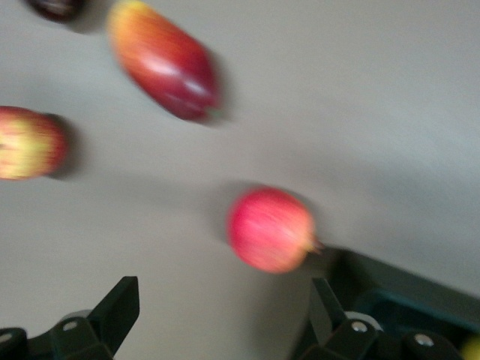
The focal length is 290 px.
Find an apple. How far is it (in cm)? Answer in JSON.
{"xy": [34, 145], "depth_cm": 26.5}
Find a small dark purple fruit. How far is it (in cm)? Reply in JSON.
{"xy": [65, 14], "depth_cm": 26.1}
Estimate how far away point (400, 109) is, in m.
0.28
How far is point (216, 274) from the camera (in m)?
0.33
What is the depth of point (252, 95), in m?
0.29
